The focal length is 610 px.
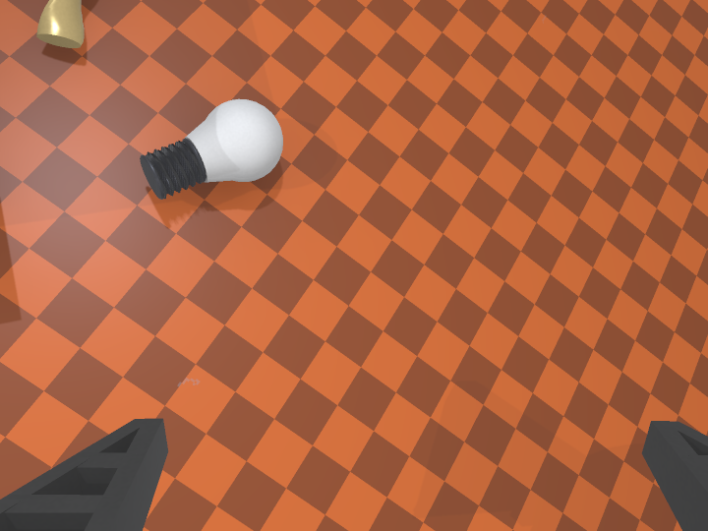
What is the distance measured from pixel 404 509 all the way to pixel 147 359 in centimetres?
8.8

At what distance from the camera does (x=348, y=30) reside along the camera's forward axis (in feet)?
0.720

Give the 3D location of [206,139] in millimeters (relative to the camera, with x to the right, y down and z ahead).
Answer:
(-42, -36, 171)

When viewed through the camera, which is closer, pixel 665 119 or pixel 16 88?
pixel 16 88

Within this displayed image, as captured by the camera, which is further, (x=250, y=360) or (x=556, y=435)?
(x=556, y=435)

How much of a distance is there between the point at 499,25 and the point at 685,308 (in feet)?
0.440

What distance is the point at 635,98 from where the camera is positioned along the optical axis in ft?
0.845

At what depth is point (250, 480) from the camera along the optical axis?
0.172 m

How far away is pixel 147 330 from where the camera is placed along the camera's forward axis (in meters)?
0.173

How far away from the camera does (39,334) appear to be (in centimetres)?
16.4

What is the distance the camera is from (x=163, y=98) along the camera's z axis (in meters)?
0.191

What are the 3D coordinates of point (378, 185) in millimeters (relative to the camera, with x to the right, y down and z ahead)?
(8, -27, 208)

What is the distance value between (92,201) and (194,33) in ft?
0.217

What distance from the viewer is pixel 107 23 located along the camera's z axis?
191 millimetres

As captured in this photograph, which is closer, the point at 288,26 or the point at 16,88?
the point at 16,88

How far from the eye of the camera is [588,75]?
25.2 cm

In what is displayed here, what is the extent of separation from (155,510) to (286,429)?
0.041 metres
